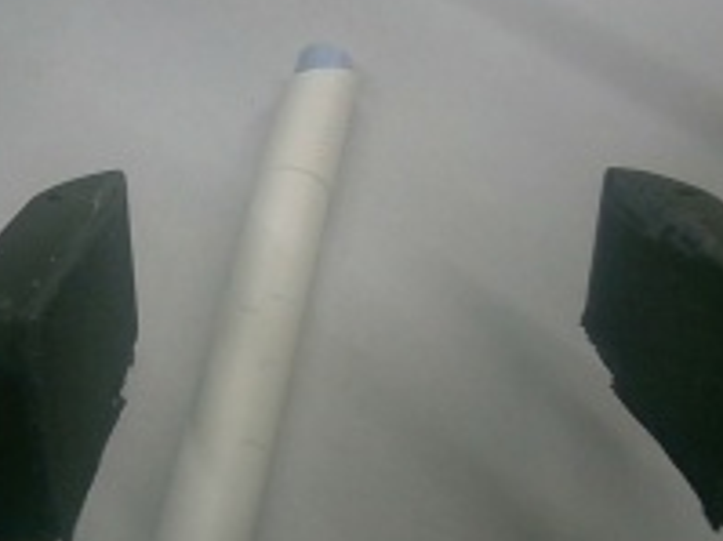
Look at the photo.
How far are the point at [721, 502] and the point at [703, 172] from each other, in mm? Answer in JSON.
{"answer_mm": 74}
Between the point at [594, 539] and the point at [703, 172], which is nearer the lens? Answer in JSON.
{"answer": "point at [594, 539]"}
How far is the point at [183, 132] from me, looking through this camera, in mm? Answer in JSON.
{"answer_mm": 141}
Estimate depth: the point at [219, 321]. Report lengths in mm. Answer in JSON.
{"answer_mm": 115}
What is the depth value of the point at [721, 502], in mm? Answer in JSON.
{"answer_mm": 78}
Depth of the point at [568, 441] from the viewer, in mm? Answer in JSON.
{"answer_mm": 115}
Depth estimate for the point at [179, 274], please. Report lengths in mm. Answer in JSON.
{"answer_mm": 127}
